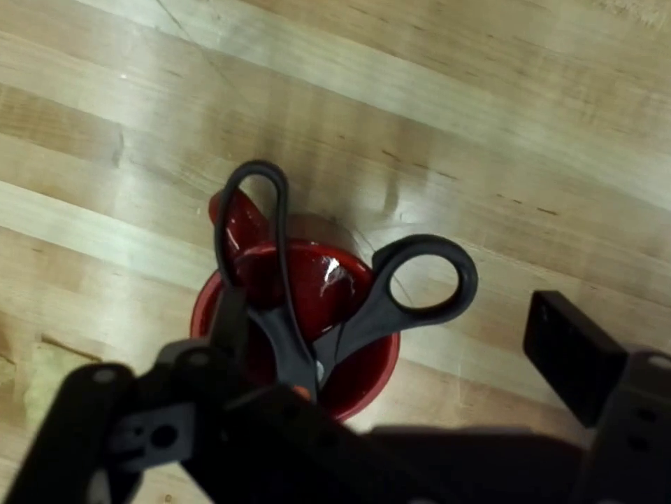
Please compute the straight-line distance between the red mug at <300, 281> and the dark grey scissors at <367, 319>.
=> 3.1 centimetres.
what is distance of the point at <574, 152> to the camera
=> 28.4 centimetres.
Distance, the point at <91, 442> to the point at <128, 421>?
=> 1.5 centimetres.
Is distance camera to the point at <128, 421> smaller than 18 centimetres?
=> Yes.
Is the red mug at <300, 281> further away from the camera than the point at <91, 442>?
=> Yes.
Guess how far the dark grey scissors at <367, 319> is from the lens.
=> 20.8 centimetres.
